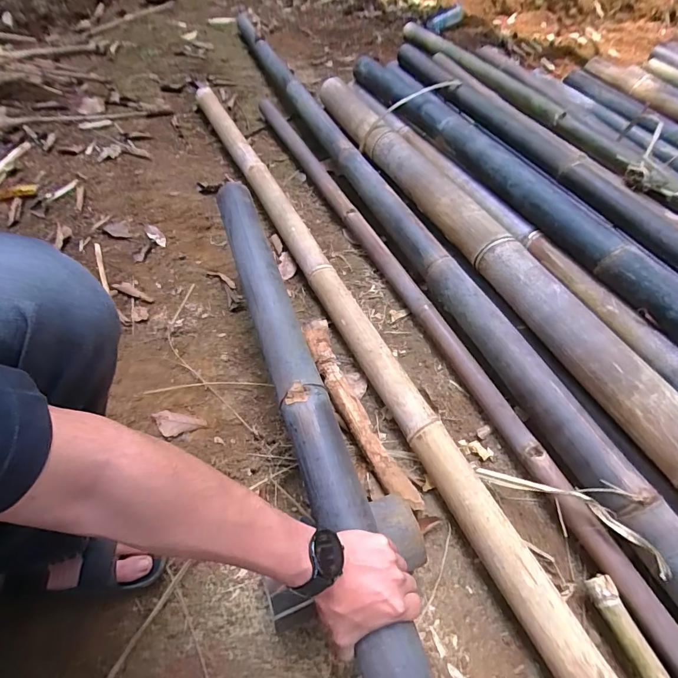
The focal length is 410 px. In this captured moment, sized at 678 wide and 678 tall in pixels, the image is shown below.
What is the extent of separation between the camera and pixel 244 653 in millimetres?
520

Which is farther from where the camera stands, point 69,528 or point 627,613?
point 627,613

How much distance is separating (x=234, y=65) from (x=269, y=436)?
1.868 m

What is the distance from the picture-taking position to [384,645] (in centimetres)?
40.3

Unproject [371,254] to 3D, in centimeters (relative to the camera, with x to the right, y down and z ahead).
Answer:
(8.1, -20.9, 100.3)

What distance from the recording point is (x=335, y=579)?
39.4 cm

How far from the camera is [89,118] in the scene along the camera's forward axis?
135.3 cm

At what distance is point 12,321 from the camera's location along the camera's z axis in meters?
0.266

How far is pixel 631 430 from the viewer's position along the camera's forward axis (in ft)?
2.066

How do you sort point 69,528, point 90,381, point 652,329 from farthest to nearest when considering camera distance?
point 652,329
point 90,381
point 69,528

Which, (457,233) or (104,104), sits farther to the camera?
(104,104)

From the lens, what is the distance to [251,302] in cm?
67.2

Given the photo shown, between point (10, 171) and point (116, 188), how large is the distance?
0.271 m

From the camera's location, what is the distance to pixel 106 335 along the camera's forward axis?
332 millimetres

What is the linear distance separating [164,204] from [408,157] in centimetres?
65.6

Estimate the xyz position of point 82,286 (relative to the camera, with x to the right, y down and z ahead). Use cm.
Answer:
(-19.3, -4.0, 30.7)

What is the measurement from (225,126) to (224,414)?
3.185ft

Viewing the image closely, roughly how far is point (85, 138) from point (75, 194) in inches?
13.44

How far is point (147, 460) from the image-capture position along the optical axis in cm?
28.9

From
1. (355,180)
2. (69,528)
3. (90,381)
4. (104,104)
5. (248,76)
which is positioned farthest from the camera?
(248,76)

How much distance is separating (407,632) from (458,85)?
49.90 inches

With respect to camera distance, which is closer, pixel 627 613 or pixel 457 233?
pixel 627 613

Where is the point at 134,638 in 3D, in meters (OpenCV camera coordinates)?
(-0.262, 0.384, 0.521)
